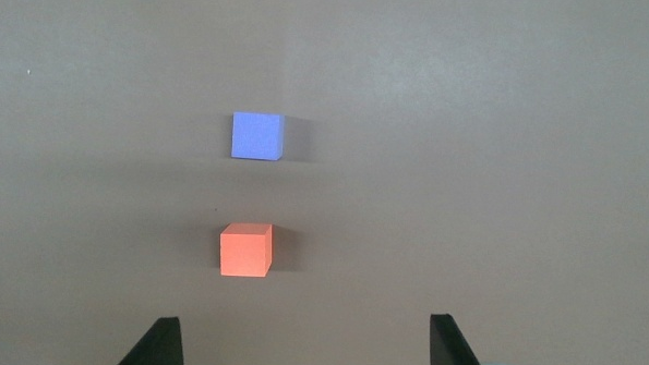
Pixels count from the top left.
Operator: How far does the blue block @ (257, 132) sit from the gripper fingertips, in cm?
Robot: Roughly 41.6 cm.
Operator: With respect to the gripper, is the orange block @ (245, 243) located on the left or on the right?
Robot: Going by the photo, left.
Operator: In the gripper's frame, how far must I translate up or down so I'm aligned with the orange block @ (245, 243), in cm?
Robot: It's 9.0 cm down.
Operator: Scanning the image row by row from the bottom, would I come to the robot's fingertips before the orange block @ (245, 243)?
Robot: Yes.
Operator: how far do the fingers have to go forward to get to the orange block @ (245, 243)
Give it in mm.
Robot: About 409 mm along the axis.
